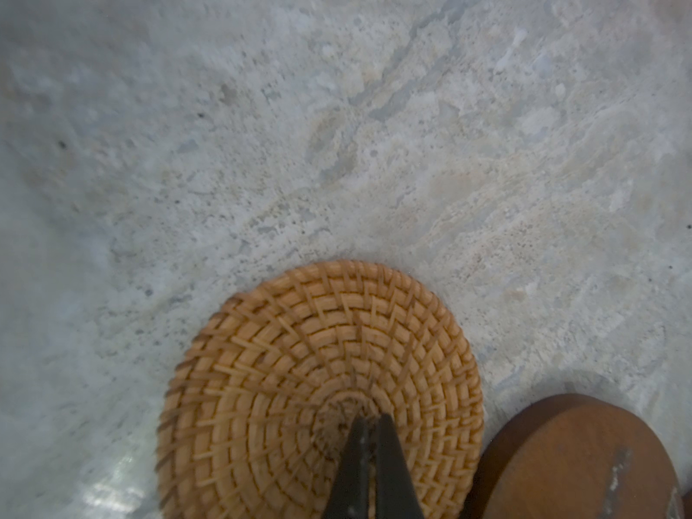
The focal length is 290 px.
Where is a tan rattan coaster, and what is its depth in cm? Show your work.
Pixel: (341, 341)
Endpoints: (169, 390), (480, 390)
Size in pixels = 480 - 169 = 311 px
Physical size ~ 10.3 cm
Distance from the camera = focal length * physical size / size in pixels = 290 * 10.3 / 311 = 9.6 cm
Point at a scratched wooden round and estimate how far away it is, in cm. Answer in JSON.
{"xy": [574, 460], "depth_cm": 11.3}
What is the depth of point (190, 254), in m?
0.09
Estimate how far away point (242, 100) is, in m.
0.10
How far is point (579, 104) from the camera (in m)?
0.14
